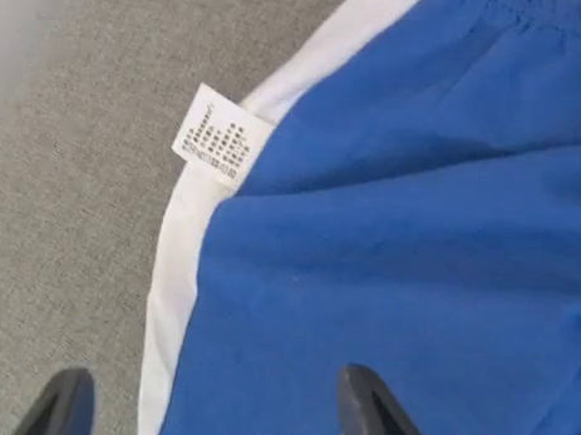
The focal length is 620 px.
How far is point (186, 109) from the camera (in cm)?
23.5
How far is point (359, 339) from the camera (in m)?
0.184
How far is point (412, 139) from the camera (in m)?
0.189
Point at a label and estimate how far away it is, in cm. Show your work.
Location: (221, 136)
Opposite edges: (204, 164), (237, 106)
Apparent span = √((237 - 204)² + (164 - 106)²) = 67 px
Physical span ≈ 2.3 cm
Distance from the camera = focal length · physical span / apparent span = 620 · 2.3 / 67 = 21.3 cm
